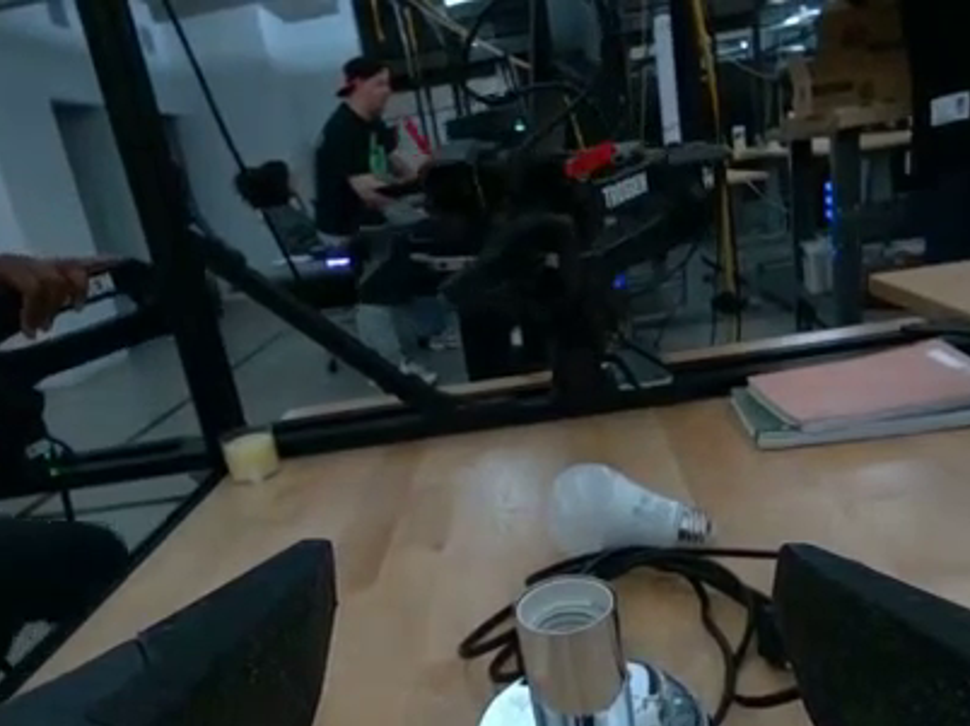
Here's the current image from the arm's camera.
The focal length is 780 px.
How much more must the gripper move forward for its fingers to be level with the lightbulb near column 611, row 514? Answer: 0.326 meters
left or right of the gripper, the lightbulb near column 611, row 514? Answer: right
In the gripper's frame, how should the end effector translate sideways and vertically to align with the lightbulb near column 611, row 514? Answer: right by 0.070 meters / down by 0.153 meters
